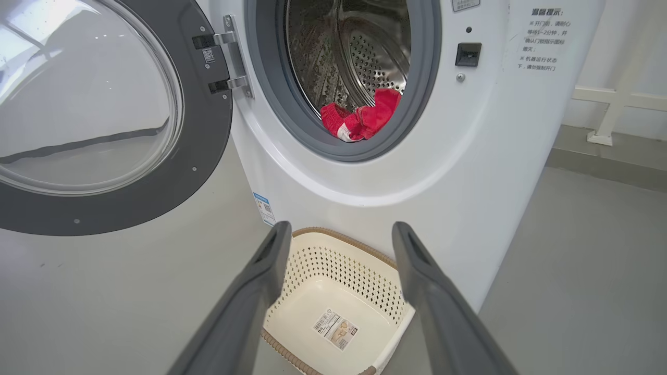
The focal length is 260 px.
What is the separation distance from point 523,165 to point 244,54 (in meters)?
0.468

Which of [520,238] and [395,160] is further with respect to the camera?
[520,238]

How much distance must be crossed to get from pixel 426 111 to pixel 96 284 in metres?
0.890

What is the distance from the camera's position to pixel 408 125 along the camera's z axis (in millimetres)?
330

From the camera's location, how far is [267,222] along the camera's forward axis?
29.16 inches

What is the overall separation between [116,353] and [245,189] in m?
0.598

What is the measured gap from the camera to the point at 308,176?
52.2cm

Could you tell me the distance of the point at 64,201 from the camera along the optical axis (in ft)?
1.253

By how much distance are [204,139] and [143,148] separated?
10.1 cm

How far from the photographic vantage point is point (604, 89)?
31.50 inches

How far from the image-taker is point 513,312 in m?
0.501

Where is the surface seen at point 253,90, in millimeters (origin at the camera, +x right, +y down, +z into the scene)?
(-153, -230, 492)

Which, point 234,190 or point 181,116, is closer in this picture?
point 181,116

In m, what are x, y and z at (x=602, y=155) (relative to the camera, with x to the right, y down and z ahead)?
(0.882, -0.177, 0.794)

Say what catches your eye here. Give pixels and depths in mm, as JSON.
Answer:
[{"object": "clothes", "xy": [365, 117], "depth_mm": 451}, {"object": "white railing", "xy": [615, 104], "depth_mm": 792}, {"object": "door", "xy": [202, 130], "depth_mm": 469}, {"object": "basket", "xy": [334, 265], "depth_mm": 569}]

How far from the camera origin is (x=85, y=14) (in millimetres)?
327

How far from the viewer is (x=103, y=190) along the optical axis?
1.356 feet

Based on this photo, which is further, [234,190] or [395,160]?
[234,190]
